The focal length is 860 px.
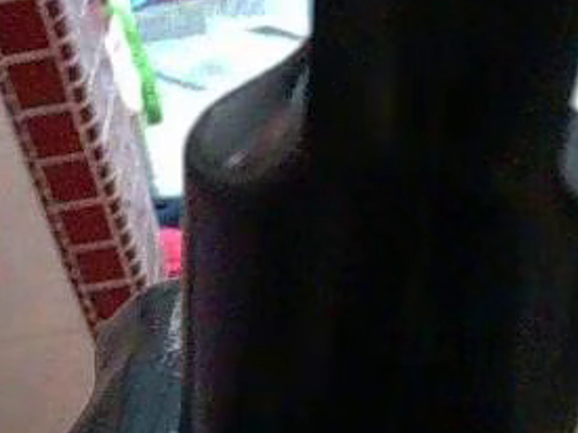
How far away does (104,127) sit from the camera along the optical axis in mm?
793

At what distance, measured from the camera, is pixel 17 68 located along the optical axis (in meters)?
0.726

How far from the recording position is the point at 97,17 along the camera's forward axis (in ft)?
2.780

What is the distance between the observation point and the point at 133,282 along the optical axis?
0.861 m

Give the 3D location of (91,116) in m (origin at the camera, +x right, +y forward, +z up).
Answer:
(-0.176, 0.760, 0.088)

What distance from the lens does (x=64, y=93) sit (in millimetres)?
742

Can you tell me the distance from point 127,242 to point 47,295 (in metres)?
0.115

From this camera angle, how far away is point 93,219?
817mm

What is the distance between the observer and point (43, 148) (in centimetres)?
77.0

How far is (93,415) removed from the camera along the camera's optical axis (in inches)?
2.68

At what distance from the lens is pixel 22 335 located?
2.973 ft

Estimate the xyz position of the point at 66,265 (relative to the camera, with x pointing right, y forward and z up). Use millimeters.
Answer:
(-225, 854, -50)

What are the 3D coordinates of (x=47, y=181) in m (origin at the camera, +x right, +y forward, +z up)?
(-0.225, 0.791, 0.032)
